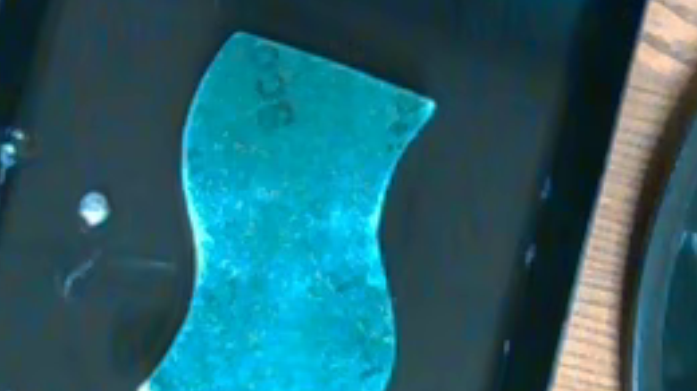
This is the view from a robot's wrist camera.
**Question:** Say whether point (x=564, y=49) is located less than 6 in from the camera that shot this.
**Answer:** nope

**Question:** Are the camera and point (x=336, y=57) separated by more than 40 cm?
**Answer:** nope

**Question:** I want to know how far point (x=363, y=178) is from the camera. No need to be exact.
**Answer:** It's 28 cm away.

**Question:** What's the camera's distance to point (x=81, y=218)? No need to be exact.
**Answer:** It's 28 cm away.

